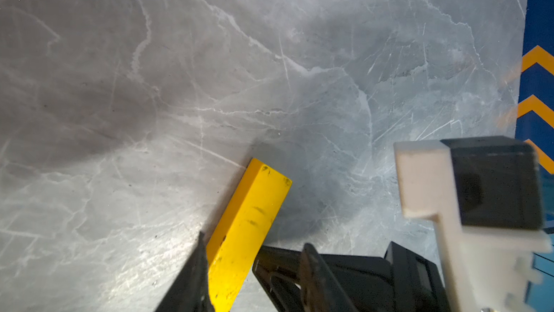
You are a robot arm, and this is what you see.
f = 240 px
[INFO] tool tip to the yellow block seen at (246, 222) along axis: 2 in
